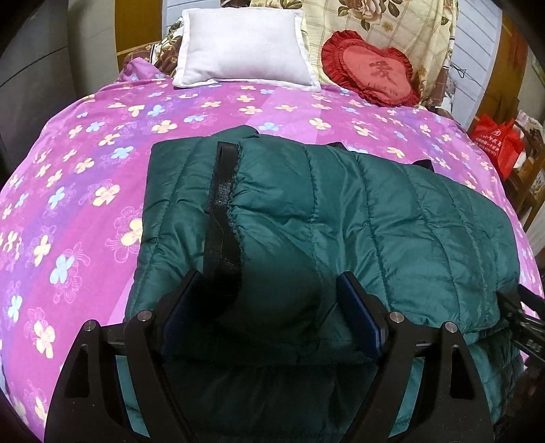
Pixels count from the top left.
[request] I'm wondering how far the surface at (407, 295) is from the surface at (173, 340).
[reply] 119 millimetres
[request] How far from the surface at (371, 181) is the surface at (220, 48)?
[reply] 574 millimetres
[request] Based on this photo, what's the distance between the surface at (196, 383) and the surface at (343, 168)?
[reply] 154 millimetres
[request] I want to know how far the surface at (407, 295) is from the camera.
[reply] 95 millimetres
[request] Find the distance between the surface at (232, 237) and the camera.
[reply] 100 millimetres
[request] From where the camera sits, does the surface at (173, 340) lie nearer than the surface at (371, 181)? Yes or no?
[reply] yes
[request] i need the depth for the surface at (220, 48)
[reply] 418 millimetres
